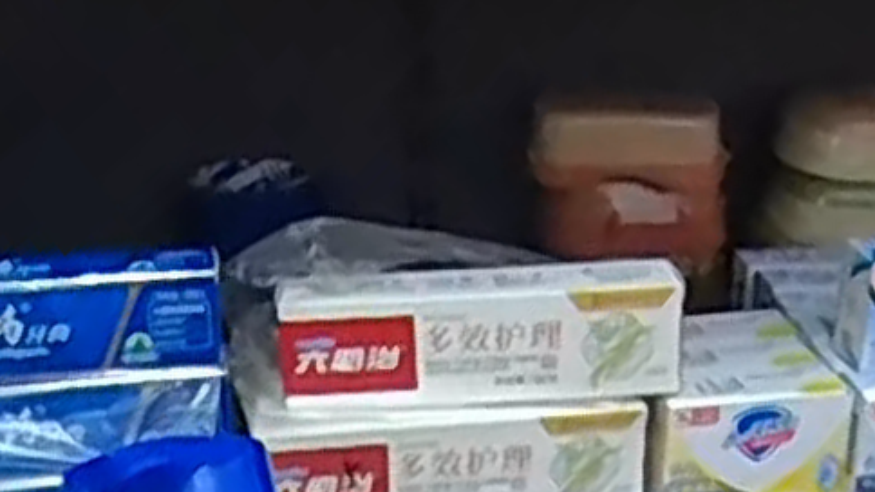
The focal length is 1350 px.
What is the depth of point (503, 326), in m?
0.638
